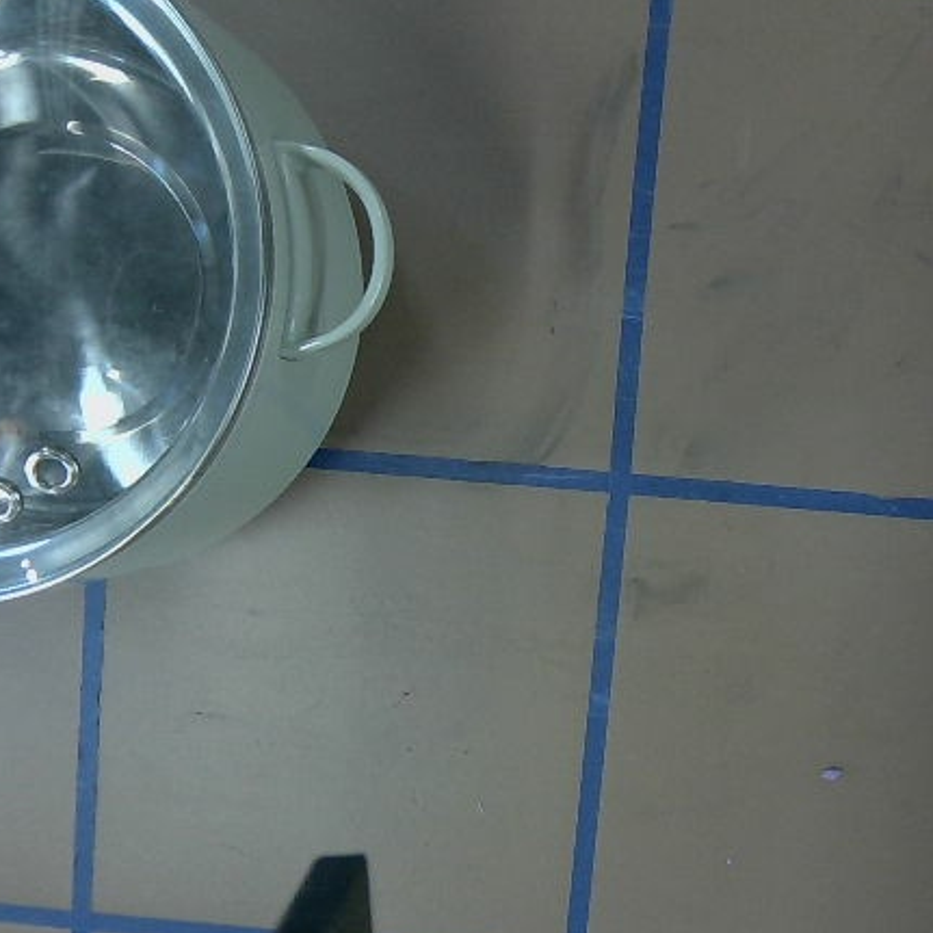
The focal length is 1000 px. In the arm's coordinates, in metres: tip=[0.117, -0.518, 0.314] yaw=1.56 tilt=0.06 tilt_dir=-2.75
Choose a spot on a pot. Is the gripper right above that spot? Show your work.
Pot: at (267, 460)
Where the gripper would land: (638, 600)
Offset right in the picture ~ -0.143 m
Offset up in the picture ~ 0.068 m
Picture right, in the arm's axes = (cos(yaw), sin(yaw)) = (cos(1.56), sin(1.56)) = (0.011, 1.000)
Picture up, in the arm's axes = (-sin(yaw), cos(yaw)) = (-1.000, 0.011)
Move = offset right * picture right + offset up * picture up = -0.143 * (0.011, 1.000) + 0.068 * (-1.000, 0.011) = (-0.070, -0.142) m
Target = tip + move = (0.117, -0.518) + (-0.070, -0.142) = (0.047, -0.660) m
Distance to move = sqrt((-0.070)**2 + (-0.142)**2) = 0.158 m
Lined up (within 0.02 m)? 0.158 >= 0.02, so no
